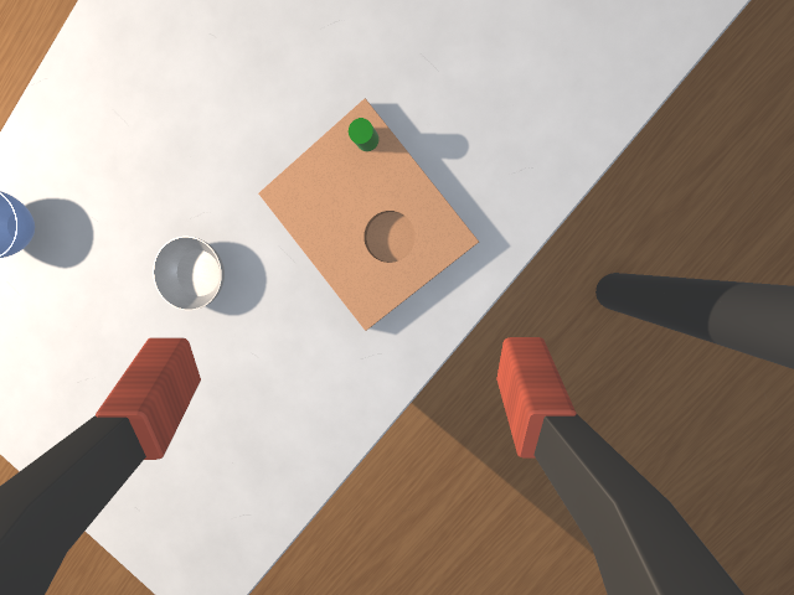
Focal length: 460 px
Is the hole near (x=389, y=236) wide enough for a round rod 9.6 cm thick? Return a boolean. false
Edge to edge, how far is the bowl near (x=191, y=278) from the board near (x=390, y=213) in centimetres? 7.8 cm
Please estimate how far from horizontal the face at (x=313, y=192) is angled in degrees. 0°
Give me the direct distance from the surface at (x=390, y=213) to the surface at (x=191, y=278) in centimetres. 24.7 cm
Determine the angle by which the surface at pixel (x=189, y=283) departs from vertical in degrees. 89°
